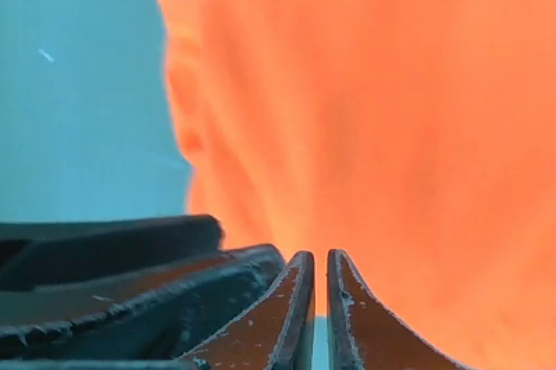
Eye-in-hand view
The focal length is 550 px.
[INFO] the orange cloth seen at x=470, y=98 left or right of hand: Right
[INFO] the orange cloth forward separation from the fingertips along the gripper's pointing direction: 8 cm
